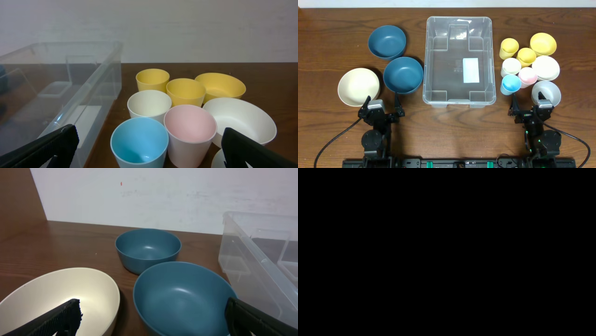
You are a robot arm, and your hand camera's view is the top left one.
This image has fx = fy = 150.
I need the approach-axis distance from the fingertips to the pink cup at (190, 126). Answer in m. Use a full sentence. For the fingertips to be even with the pink cup at (190, 126), the arm must advance 0.136 m.
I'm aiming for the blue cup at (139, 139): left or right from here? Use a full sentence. The lateral correction needed for the blue cup at (139, 139) is to the left.
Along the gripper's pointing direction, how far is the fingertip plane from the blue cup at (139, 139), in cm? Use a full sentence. Projected onto the approach axis, the distance from the fingertips to the blue cup at (139, 139) comes to 11.5 cm.
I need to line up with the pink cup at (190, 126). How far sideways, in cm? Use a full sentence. Compared with the fingertips, the pink cup at (190, 126) sits off to the side by 7.4 cm right.
